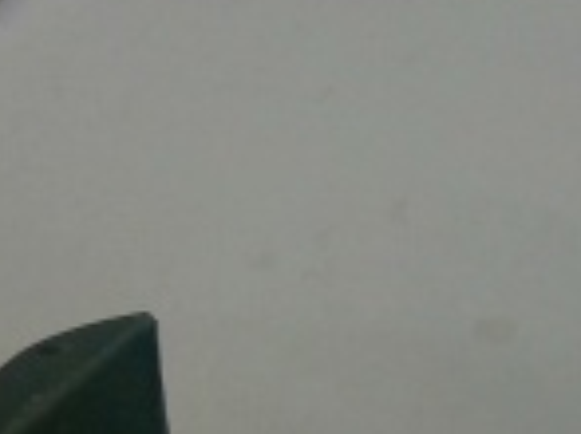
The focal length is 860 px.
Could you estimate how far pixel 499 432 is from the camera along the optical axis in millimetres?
158

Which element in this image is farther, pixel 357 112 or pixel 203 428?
pixel 357 112

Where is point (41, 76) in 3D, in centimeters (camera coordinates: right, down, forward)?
(-7.6, -4.4, 30.4)

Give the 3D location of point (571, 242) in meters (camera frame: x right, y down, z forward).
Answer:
(0.063, 0.005, 0.186)

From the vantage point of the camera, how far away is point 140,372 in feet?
0.284

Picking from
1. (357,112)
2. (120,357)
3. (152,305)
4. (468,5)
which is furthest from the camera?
(468,5)

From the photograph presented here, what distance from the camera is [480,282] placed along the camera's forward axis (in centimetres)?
18.6

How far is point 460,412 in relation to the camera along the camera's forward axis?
0.164 metres

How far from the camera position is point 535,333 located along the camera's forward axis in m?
0.171

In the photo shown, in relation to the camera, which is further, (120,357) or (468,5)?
(468,5)

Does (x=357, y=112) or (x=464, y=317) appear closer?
(x=464, y=317)

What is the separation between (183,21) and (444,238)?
0.144 m

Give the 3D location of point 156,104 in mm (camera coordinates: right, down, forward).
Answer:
(-37, -33, 273)

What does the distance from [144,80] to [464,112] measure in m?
0.105

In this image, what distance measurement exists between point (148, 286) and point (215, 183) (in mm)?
36

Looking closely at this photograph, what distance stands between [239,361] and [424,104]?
0.090m

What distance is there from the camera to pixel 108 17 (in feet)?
1.057

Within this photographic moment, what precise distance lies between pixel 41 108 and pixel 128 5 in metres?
0.057

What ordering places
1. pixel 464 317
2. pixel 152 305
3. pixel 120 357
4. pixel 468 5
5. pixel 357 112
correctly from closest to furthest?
pixel 120 357 < pixel 464 317 < pixel 152 305 < pixel 357 112 < pixel 468 5

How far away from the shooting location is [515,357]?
0.554 feet

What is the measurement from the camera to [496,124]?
0.732ft

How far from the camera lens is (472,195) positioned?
206 millimetres

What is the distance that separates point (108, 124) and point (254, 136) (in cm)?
4.9
